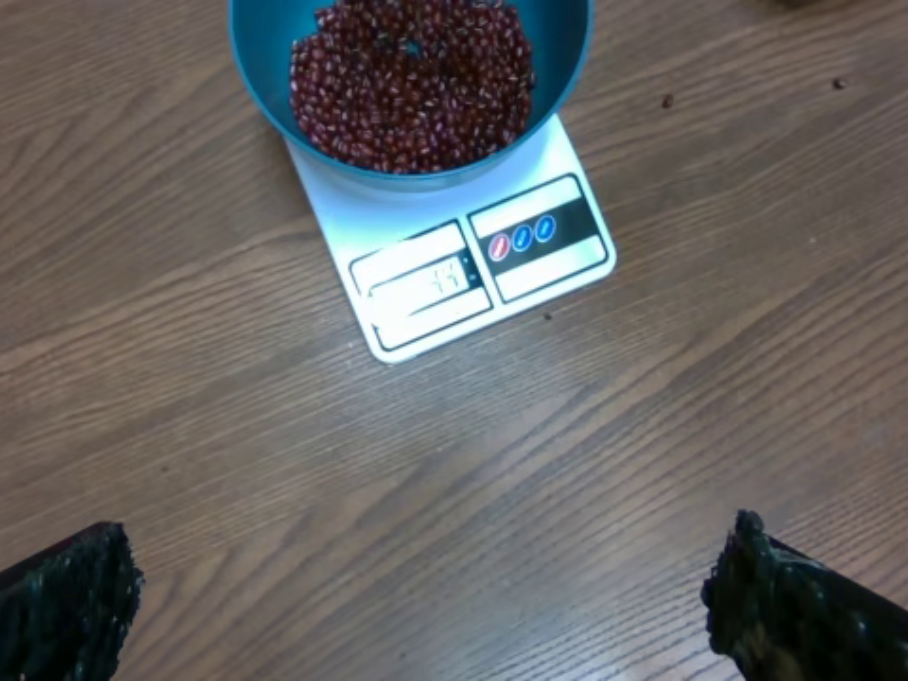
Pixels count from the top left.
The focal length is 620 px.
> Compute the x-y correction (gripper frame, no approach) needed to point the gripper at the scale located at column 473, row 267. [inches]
0.8in right and 1.8in down
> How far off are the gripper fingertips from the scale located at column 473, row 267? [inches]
10.6in
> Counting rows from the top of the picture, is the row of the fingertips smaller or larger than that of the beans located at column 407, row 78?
Larger
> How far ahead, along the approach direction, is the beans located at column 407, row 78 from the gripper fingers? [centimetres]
28.6cm
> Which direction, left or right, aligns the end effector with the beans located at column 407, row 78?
Left
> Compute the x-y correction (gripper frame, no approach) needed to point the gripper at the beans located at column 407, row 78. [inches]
0.6in left and 2.1in up
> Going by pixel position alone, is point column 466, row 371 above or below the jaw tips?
Above
